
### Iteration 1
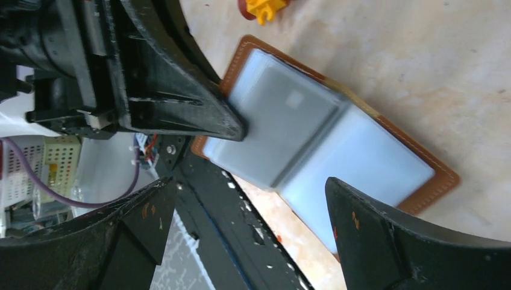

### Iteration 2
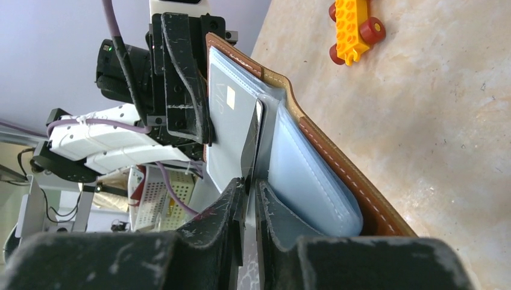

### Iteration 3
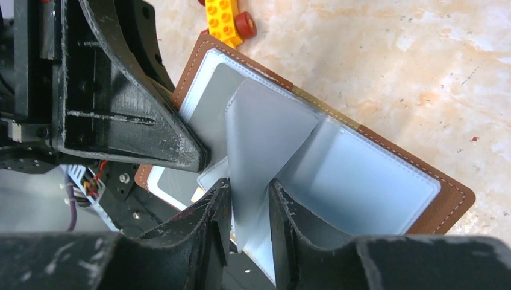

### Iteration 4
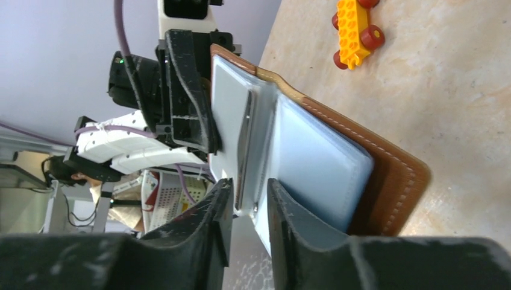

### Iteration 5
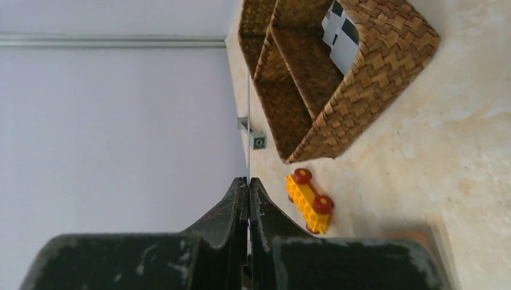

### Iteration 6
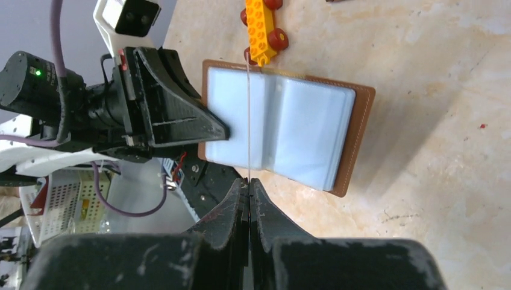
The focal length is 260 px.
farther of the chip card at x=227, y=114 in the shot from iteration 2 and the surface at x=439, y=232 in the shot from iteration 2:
The surface at x=439, y=232 in the shot from iteration 2
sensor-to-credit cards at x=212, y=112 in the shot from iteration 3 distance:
5.6 in
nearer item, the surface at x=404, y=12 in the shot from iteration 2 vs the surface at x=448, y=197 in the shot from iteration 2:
The surface at x=448, y=197 in the shot from iteration 2
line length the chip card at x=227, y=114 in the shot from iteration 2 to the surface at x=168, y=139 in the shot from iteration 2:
10.4 in
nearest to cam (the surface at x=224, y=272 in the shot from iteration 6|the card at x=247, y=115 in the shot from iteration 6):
The surface at x=224, y=272 in the shot from iteration 6
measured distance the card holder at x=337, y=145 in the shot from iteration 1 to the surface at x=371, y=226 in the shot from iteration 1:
3.3 in
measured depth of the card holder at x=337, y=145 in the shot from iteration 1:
6.6 in
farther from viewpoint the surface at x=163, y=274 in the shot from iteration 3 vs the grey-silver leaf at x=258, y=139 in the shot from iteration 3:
The grey-silver leaf at x=258, y=139 in the shot from iteration 3
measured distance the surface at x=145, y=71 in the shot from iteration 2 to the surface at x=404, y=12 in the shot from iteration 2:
11.2 in
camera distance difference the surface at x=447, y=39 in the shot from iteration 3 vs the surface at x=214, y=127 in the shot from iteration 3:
2.9 in
